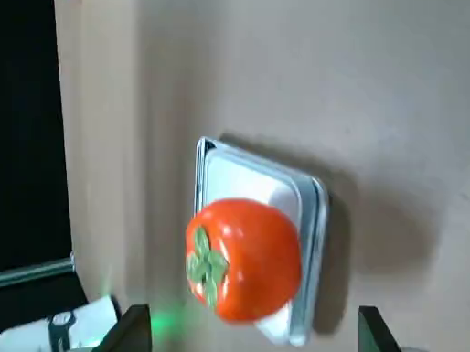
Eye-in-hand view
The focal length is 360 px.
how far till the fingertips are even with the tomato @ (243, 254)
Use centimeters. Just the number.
5.3
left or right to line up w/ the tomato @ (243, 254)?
left
